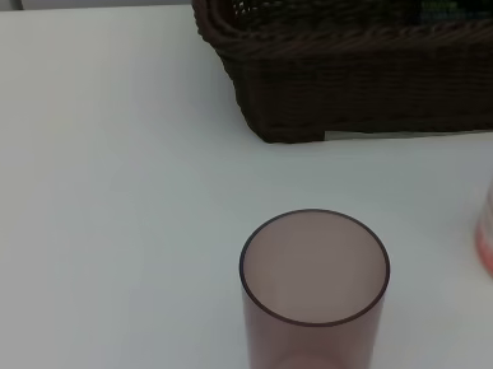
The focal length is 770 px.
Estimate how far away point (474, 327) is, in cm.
45.3
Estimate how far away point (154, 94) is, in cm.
58.5
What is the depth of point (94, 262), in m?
0.478
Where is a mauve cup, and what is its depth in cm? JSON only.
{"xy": [315, 269], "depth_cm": 40.0}
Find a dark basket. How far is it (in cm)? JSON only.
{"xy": [305, 17], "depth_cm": 64.3}
